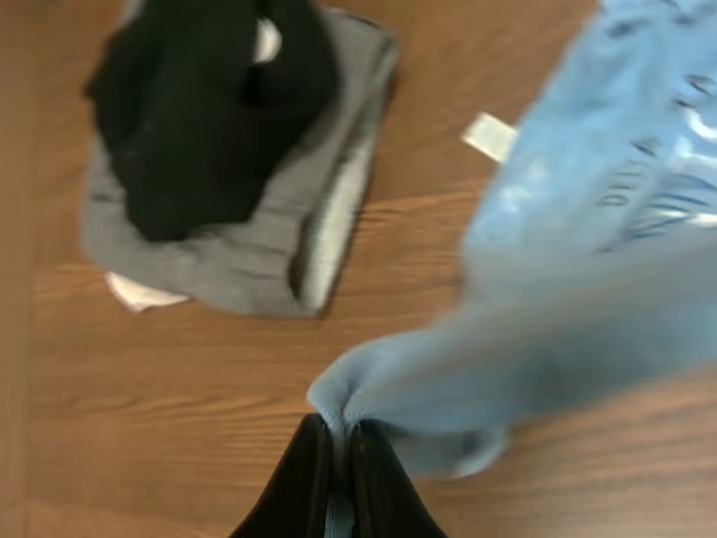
Q1. What's the depth of pixel x=617, y=45 in this frame (centimetres)?
A1. 32.5

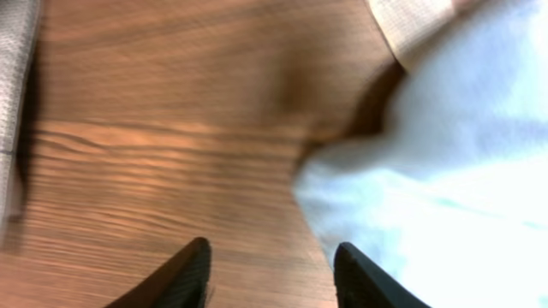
Q2. What's the depth of pixel x=254, y=71 in this frame (centimetres)?
A2. 12.7

